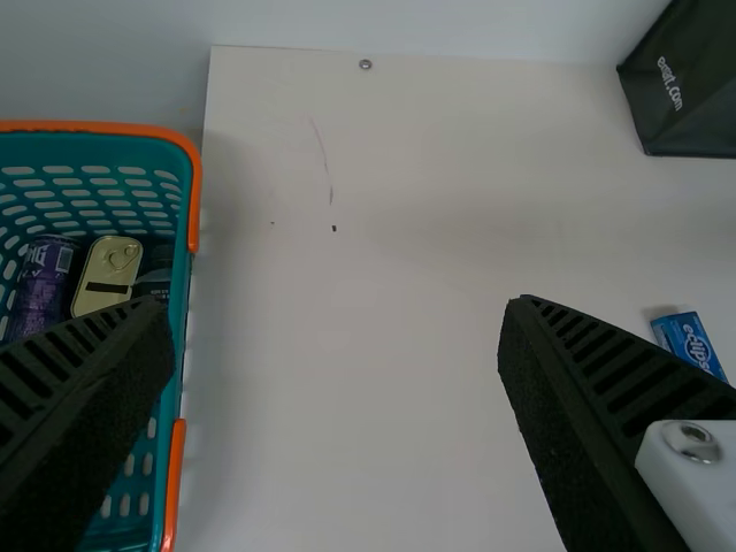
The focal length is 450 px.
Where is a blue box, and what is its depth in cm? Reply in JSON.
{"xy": [681, 334], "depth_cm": 40.3}
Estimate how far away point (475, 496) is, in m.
0.358
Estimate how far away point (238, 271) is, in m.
0.406
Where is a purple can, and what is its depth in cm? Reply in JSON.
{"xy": [41, 284], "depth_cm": 46.2}
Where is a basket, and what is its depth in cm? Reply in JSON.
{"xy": [85, 181], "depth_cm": 44.5}
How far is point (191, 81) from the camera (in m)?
0.539
